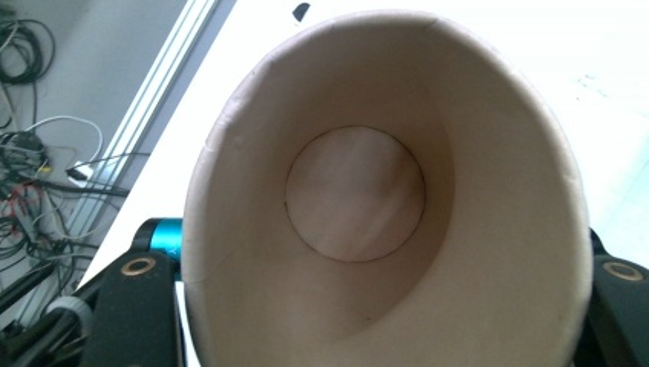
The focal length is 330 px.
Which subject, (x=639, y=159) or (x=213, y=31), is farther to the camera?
(x=213, y=31)

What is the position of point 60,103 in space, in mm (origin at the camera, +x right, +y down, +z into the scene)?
(-907, -277, 1130)

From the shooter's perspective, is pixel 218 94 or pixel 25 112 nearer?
pixel 218 94

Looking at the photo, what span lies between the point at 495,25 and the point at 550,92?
9.0cm

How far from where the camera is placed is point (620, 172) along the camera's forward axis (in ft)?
1.081

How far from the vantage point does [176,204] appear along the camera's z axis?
1.300 feet

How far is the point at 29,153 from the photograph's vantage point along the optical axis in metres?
1.112

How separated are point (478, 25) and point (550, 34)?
0.237 feet

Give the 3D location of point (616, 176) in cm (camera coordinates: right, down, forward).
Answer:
(29.2, -0.7, 33.0)

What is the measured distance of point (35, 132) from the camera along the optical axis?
113.7 cm

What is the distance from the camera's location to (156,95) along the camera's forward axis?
107.6 cm

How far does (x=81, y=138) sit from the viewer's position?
43.94 inches

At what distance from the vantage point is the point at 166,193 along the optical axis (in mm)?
400

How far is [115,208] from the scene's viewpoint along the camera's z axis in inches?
42.97

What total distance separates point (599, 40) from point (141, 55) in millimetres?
1201

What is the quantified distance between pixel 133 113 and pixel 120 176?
0.212 m

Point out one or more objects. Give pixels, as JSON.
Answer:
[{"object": "cup", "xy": [368, 199]}]

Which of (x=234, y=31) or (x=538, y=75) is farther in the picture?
(x=234, y=31)
